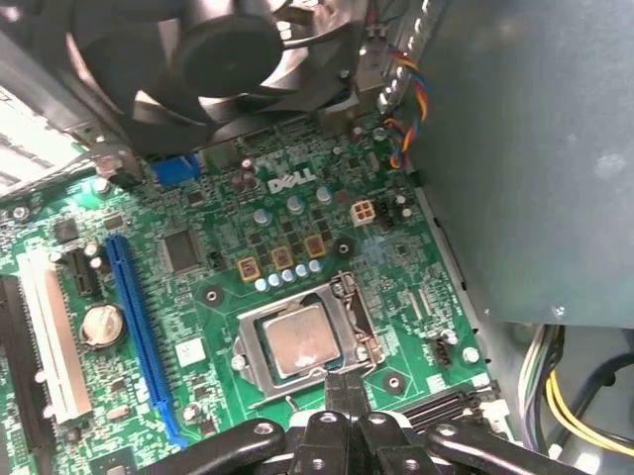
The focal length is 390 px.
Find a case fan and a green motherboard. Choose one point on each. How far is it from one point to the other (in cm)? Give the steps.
Case fan: pixel (228, 49), depth ~ 11.8 cm
Green motherboard: pixel (228, 237), depth ~ 21.5 cm
Difference in the image plane ~ 6.0 cm
Depth difference = 21.5 - 11.8 = 9.7 cm
Total distance = sqrt(difference in the image plane**2 + depth difference**2) = sqrt(6.0**2 + 9.7**2) = 11.4 cm
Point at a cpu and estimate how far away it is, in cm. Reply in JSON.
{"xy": [299, 339], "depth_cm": 20.0}
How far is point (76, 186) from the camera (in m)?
0.218
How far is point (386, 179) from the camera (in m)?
0.222
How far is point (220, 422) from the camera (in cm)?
19.9
